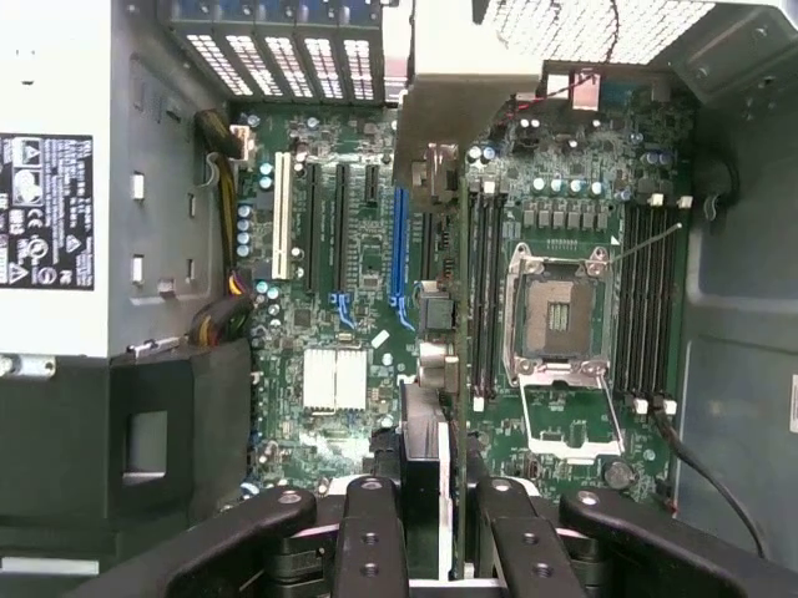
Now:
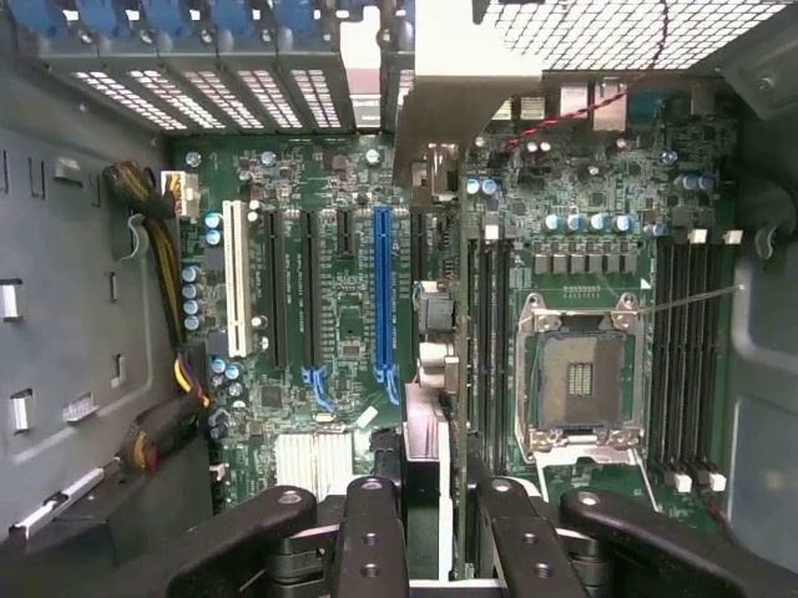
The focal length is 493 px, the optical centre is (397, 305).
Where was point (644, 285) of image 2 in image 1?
[613, 242]
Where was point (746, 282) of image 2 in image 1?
[697, 242]
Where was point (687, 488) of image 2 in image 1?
[644, 411]
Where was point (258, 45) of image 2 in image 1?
[325, 20]
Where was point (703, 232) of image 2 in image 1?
[660, 196]
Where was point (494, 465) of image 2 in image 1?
[484, 386]
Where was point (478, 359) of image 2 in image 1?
[474, 295]
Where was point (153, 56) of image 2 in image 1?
[250, 24]
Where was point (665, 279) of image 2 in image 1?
[631, 237]
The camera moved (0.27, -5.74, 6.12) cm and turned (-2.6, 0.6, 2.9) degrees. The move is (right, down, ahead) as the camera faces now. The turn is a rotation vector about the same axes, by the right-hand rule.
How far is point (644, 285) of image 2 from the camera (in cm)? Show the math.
In image 1: (613, 242)
Lens distortion: small
Without the rotation = (613, 242) rotated by (2.6, -0.6, -2.9) degrees = (604, 209)
Shift in y = 209 - 285 = -76 px
Pixels from centre = 209 - 305 = -96 px
Depth = (focal length × move down - pixels from centre × move ahead) / shift = (493 × (-5.74) - (-96) × 6.12) / (-76) = (-2829.82 - (-587.52)) / (-76) = -2242.3 / (-76) = 29.5 cm
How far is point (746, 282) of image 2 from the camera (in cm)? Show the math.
In image 1: (697, 242)
Lens distortion: small
Without the rotation = (697, 242) rotated by (2.6, -0.6, -2.9) degrees = (688, 205)
Shift in y = 205 - 282 = -77 px
Pixels from centre = 205 - 305 = -100 px
Depth = (focal length × move down - pixels from centre × move ahead) / shift = (493 × (-5.74) - (-100) × 6.12) / (-77) = (-2829.82 - (-612)) / (-77) = -2217.82 / (-77) = 28.8 cm
